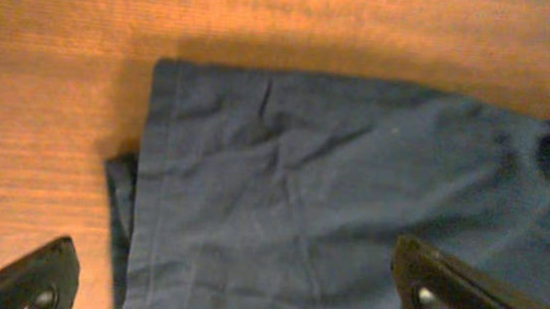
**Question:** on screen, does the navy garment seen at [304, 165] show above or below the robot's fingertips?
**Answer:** above

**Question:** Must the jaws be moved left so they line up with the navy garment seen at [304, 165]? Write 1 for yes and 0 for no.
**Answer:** 0

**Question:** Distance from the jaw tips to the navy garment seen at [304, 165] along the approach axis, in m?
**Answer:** ~0.109 m

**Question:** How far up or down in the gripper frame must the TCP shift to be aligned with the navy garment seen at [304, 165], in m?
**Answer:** down by 0.036 m

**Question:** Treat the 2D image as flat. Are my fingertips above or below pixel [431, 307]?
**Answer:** above

